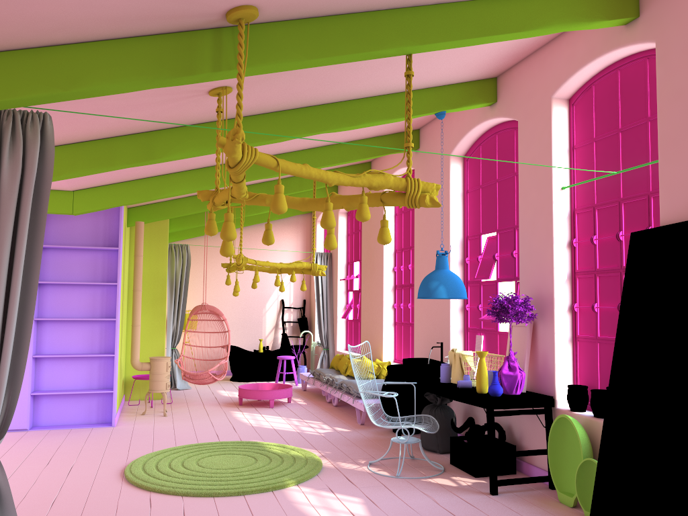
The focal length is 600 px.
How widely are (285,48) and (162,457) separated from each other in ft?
14.2

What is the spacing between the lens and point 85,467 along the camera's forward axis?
230 inches

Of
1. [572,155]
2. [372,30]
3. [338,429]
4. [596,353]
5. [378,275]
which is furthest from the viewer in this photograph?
[378,275]

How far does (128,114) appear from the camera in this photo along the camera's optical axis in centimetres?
481

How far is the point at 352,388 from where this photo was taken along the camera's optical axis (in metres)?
8.60

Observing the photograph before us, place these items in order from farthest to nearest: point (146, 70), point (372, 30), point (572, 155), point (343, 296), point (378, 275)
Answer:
point (343, 296) > point (378, 275) > point (572, 155) > point (372, 30) > point (146, 70)

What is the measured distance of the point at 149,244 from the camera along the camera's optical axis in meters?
10.1

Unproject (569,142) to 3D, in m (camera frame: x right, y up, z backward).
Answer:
(2.13, 1.15, -5.63)

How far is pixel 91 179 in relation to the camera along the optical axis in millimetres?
6700

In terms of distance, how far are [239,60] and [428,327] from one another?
524cm

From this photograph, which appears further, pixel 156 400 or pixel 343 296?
pixel 343 296

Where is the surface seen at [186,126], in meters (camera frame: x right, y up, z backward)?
(-1.45, 1.28, -5.50)

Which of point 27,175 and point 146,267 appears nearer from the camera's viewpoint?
point 27,175

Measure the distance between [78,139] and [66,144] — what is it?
0.44 ft

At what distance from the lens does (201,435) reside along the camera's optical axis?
24.0 ft

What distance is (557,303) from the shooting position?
5479 millimetres

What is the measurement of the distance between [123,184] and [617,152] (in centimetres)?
545

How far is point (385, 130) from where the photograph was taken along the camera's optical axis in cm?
800

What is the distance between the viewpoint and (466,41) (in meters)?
4.15

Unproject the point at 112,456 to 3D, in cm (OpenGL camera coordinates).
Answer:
(-244, -202, -627)

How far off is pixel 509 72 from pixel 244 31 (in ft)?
11.8

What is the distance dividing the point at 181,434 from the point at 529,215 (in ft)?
16.0

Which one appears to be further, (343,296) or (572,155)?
(343,296)
